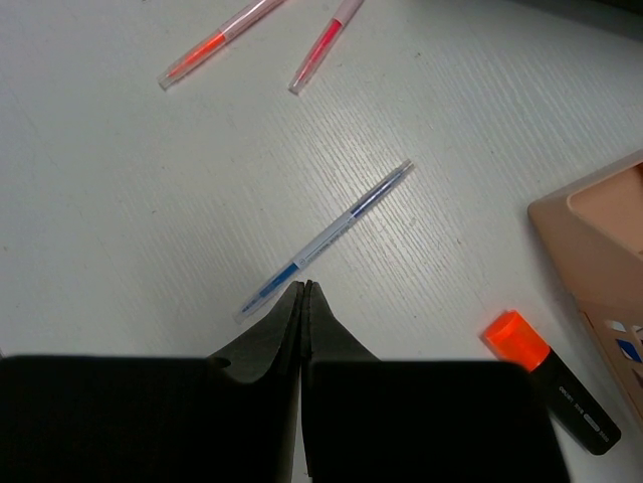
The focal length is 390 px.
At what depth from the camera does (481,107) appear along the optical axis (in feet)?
0.862

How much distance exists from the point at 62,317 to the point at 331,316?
0.231m

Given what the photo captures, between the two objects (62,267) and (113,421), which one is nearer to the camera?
(113,421)

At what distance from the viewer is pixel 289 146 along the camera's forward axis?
262 mm

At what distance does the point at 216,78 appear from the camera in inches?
10.35

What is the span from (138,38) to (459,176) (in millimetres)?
236

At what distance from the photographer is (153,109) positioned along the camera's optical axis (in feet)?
0.860

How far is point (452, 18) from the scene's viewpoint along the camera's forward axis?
0.868 feet

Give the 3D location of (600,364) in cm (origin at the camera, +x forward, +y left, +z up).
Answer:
(25.7, -18.4, -7.7)

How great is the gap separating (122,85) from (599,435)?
38.3 centimetres

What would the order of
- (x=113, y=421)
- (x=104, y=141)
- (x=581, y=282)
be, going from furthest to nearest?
(x=104, y=141) > (x=581, y=282) > (x=113, y=421)

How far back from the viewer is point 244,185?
0.855 ft

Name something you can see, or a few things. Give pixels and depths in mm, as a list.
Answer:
- orange-capped black marker (553, 382): 242 mm
- blue pen (332, 233): 254 mm

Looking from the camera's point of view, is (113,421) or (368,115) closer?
(113,421)

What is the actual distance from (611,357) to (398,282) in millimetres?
144

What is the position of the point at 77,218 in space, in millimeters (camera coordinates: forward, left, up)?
(260, 163, 19)

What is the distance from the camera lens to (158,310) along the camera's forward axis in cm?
25.8

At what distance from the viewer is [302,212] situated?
10.25 inches
